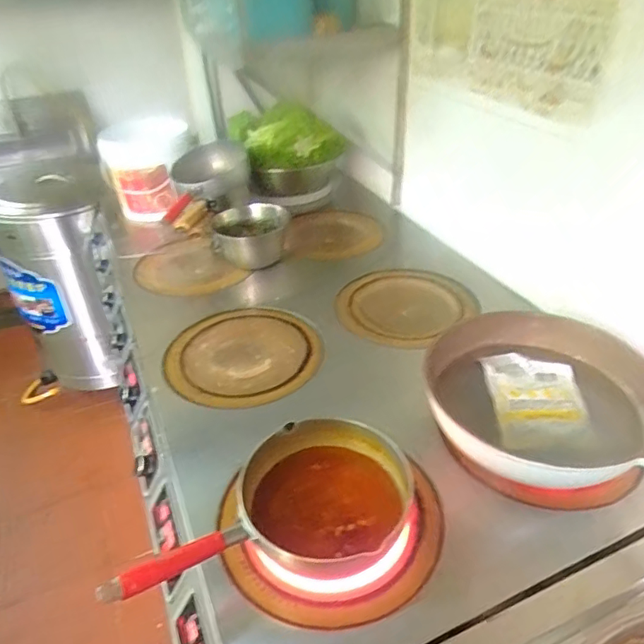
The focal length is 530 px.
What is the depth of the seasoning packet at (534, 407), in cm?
79.0
